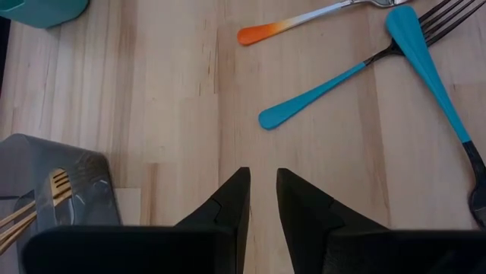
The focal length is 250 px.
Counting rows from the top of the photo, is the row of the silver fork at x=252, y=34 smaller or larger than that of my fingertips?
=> smaller
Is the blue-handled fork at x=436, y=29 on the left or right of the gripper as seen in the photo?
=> right
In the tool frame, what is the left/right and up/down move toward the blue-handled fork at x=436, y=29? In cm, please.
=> right 13.3cm, up 7.1cm
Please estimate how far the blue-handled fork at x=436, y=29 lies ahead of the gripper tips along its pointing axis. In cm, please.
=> around 10.3cm
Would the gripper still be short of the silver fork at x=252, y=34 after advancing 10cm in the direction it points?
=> yes
